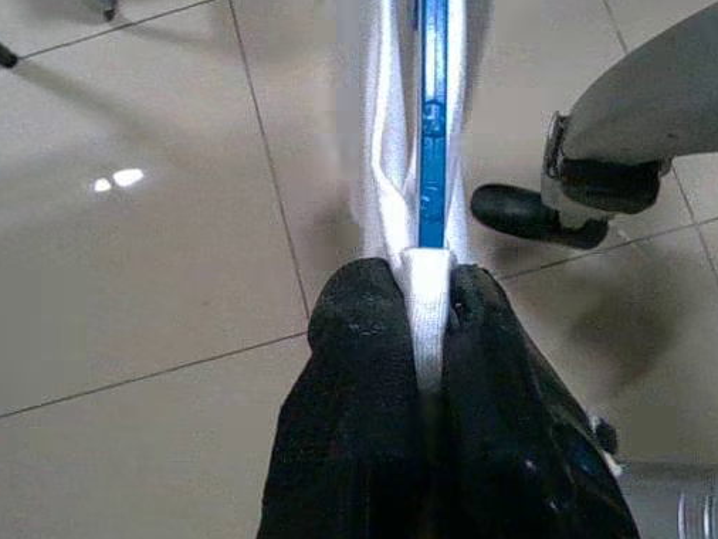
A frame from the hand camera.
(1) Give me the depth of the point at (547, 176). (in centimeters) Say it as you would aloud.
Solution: Fifty-eight centimetres
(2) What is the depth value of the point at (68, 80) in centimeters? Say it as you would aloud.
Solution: Eighty-nine centimetres
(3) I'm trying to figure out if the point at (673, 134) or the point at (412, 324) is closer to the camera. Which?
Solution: The point at (412, 324)
